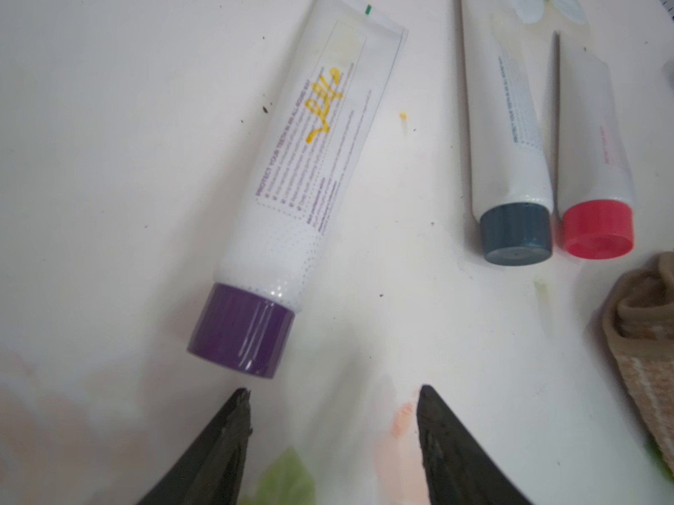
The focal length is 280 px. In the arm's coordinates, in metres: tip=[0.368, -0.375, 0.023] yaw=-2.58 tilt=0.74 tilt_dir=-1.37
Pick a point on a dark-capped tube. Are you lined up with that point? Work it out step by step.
Dark-capped tube: pixel (506, 131)
Spot straight below the gripper: (331, 396)
Gap right in the picture ≈ 0.080 m
Gap up in the picture ≈ 0.107 m
Picture right, in the arm's axes = (cos(yaw), sin(yaw)) = (cos(-2.58), sin(-2.58)) = (-0.846, -0.533)
Picture up, in the arm's axes = (-sin(yaw), cos(yaw)) = (0.533, -0.846)
Move = gap right * picture right + gap up * picture up = 0.080 * (-0.846, -0.533) + 0.107 * (0.533, -0.846) = (-0.011, -0.133) m
New position = tip + move = (0.368, -0.375) + (-0.011, -0.133) = (0.357, -0.508) m
Distance to move = sqrt((-0.011)^2 + (-0.133)^2) = 0.133 m
Lined up (within 0.02 m)? 0.133 >= 0.02, so no
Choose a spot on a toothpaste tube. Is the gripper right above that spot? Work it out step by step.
Toothpaste tube: pixel (309, 174)
Spot straight below the gripper: (331, 396)
Gap right in the picture ≈ -0.013 m
Gap up in the picture ≈ 0.075 m
Picture right, in the arm's axes = (cos(yaw), sin(yaw)) = (cos(-2.58), sin(-2.58)) = (-0.846, -0.533)
Picture up, in the arm's axes = (-sin(yaw), cos(yaw)) = (0.533, -0.846)
Move = gap right * picture right + gap up * picture up = -0.013 * (-0.846, -0.533) + 0.075 * (0.533, -0.846) = (0.051, -0.057) m
New position = tip + move = (0.368, -0.375) + (0.051, -0.057) = (0.419, -0.432) m
Distance to move = sqrt(0.051^2 + (-0.057)^2) = 0.076 m
Lined up (within 0.02 m)? 0.076 >= 0.02, so no
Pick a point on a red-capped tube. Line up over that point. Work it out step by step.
Red-capped tube: pixel (593, 131)
Spot straight below the gripper: (331, 396)
Gap right in the picture ≈ 0.152 m
Gap up in the picture ≈ 0.123 m
Picture right, in the arm's axes = (cos(yaw), sin(yaw)) = (cos(-2.58), sin(-2.58)) = (-0.846, -0.533)
Picture up, in the arm's axes = (-sin(yaw), cos(yaw)) = (0.533, -0.846)
Move = gap right * picture right + gap up * picture up = 0.152 * (-0.846, -0.533) + 0.123 * (0.533, -0.846) = (-0.063, -0.185) m
New position = tip + move = (0.368, -0.375) + (-0.063, -0.185) = (0.305, -0.560) m
Distance to move = sqrt((-0.063)^2 + (-0.185)^2) = 0.195 m
Lined up to begin with (within 0.02 m)? 0.195 >= 0.02, so no
